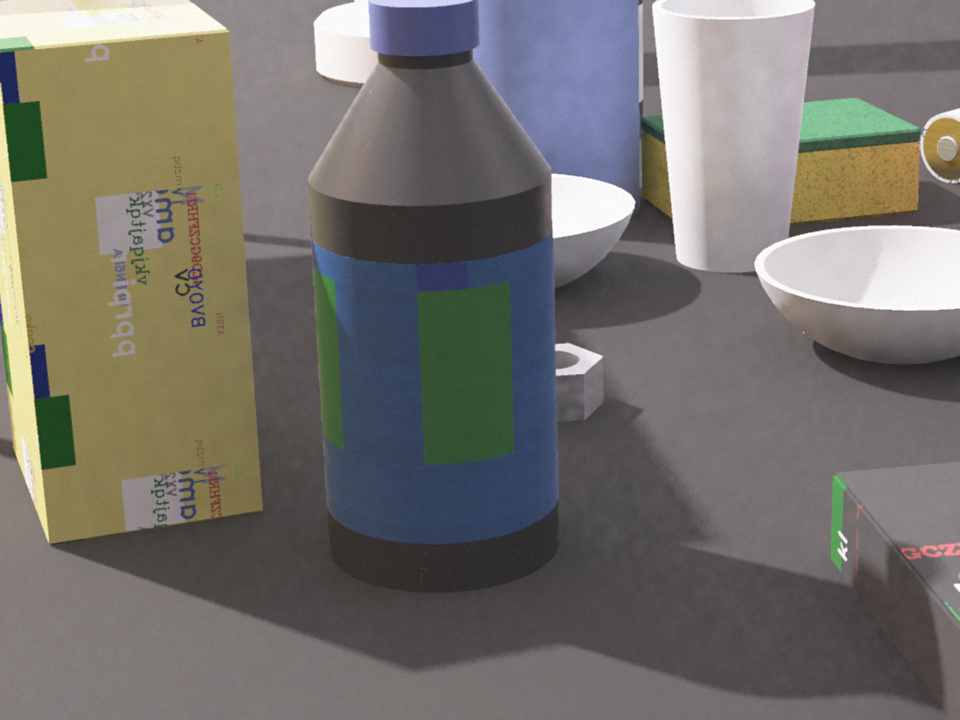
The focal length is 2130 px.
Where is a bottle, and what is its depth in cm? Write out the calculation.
Location: (435, 318)
Endpoints: (315, 299), (554, 292)
Size in the image = √((554 - 315)² + (299 - 292)²) = 239 px
Real size ≈ 6.6 cm
Distance = focal length · real size / size in the image = 2130 · 6.6 / 239 = 58.8 cm
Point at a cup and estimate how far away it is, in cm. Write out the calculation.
Location: (731, 123)
Endpoints: (665, 136), (799, 136)
Size in the image = 799 - 665 = 134 px
Real size ≈ 5.4 cm
Distance = focal length · real size / size in the image = 2130 · 5.4 / 134 = 85.8 cm
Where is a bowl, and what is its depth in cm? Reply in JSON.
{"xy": [875, 280], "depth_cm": 81.8}
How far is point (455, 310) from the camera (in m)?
0.57
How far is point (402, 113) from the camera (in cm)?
56.6
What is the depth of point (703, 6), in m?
0.89
